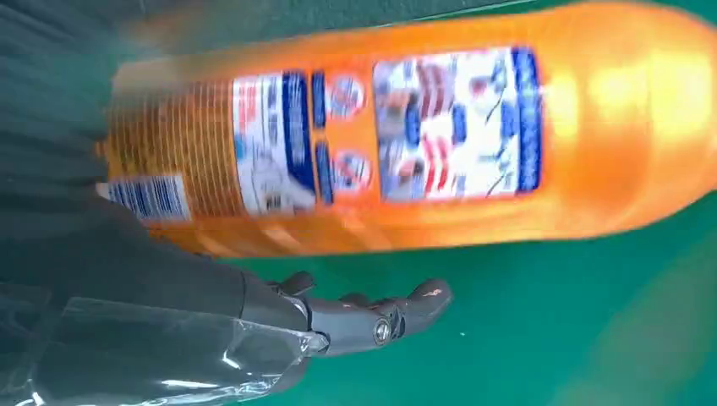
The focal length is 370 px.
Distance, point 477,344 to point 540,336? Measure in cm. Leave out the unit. 3.6
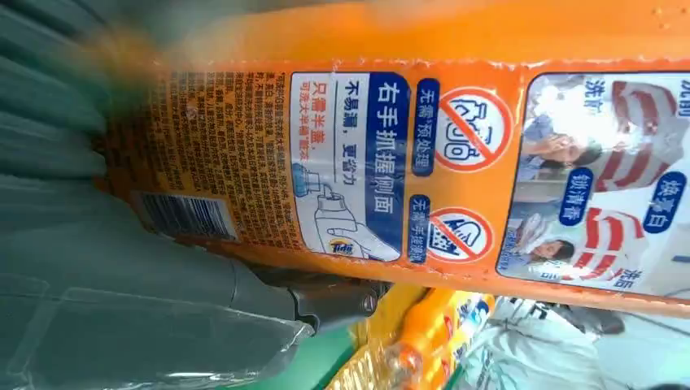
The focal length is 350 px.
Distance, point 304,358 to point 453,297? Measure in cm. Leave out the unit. 26.3
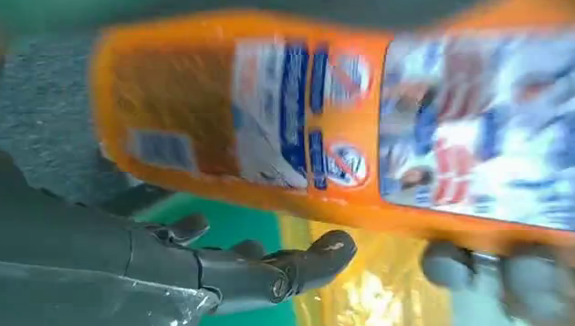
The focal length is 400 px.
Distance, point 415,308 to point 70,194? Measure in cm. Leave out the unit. 76.5
